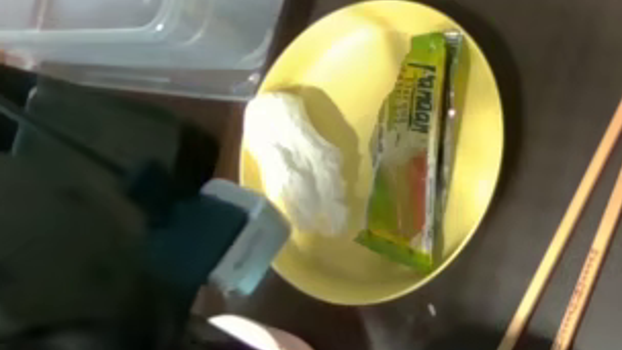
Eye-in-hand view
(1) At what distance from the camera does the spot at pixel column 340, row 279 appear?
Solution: 40.6 cm
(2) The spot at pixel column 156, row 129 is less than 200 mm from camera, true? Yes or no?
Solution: no
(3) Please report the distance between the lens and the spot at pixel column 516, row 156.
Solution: 35.6 cm
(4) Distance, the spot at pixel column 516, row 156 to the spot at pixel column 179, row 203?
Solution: 18.1 cm
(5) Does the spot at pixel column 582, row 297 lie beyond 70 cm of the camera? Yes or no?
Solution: no
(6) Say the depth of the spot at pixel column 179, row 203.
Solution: 29.3 cm
